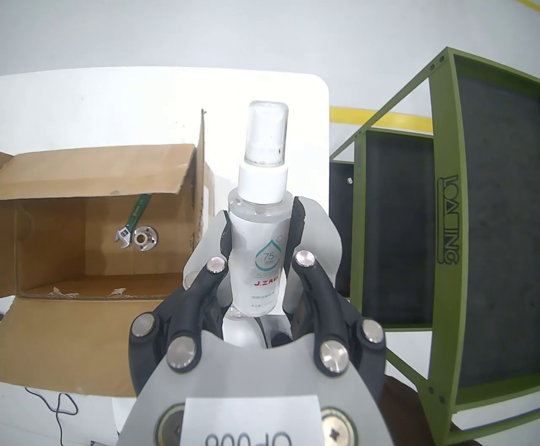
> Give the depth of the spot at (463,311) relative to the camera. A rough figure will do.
12 inches.
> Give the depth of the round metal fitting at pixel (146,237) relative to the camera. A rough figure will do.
18 inches.
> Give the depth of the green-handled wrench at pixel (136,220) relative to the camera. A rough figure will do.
18 inches.
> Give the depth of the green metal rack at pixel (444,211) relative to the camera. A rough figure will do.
14 inches.
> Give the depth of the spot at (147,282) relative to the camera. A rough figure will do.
15 inches.
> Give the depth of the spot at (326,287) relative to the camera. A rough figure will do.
3 inches.
